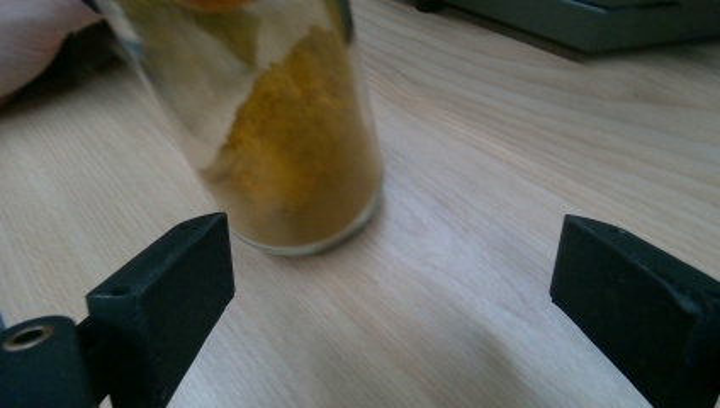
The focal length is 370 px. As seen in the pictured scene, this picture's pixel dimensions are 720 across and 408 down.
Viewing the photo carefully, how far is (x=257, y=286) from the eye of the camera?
0.160 m

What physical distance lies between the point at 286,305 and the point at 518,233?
0.106 meters

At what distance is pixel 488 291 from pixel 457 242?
25mm

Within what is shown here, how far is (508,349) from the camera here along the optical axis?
13.7cm

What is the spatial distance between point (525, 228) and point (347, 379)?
100mm

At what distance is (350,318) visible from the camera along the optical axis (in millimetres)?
148

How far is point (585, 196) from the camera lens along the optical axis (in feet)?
0.559

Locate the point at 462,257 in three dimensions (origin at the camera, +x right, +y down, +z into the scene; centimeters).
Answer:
(4.5, 2.3, 16.1)

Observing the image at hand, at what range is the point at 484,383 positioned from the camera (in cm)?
13.1

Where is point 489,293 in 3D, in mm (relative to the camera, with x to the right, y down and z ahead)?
(53, 37, 151)

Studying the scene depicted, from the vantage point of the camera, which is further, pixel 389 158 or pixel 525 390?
pixel 389 158

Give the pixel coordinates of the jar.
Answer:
(289, 145)

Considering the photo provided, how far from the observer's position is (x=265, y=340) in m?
0.146

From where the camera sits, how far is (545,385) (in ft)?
0.425

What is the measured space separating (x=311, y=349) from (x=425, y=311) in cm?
4.7

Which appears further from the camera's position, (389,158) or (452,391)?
(389,158)

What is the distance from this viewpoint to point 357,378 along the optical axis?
136 millimetres
